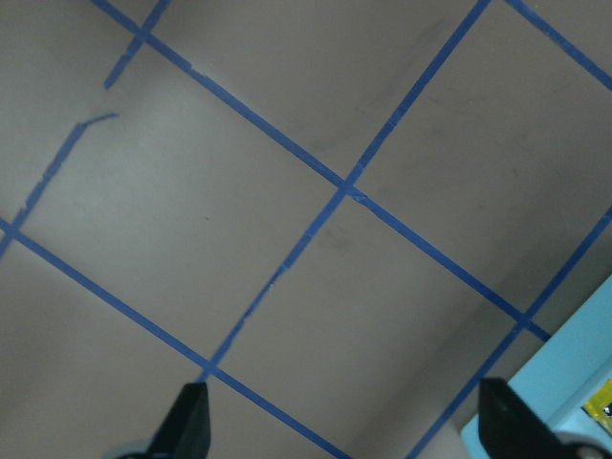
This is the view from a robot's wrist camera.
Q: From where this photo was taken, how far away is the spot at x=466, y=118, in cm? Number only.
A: 44
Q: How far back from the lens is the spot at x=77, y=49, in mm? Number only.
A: 428
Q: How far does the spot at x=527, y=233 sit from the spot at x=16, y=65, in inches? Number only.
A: 21
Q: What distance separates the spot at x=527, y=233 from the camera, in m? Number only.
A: 0.46
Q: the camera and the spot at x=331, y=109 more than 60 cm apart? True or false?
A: False
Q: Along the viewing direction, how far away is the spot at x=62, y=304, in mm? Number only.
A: 462
